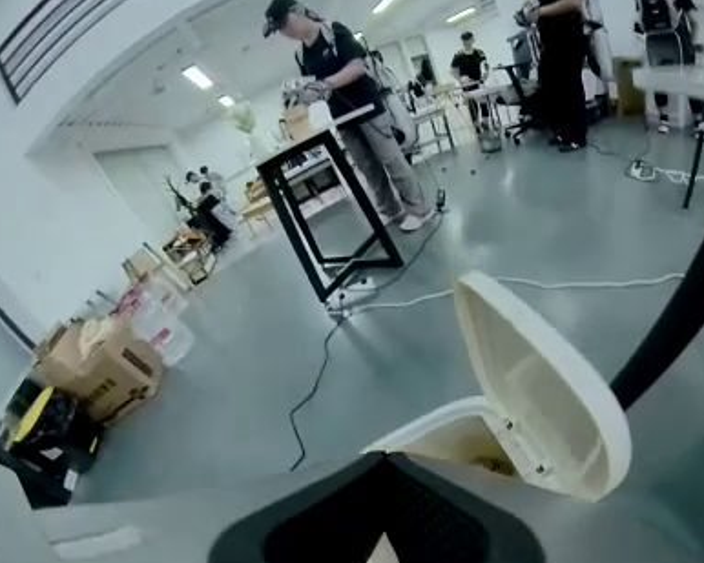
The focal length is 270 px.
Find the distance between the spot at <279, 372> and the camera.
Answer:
about 1.20m
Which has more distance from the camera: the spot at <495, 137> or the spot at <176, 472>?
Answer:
the spot at <495, 137>
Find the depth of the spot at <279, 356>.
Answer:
about 1.29m
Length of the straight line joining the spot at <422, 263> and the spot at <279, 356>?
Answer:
about 0.83m
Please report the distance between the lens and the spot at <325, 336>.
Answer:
about 1.25m
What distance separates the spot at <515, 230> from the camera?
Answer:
about 1.23m
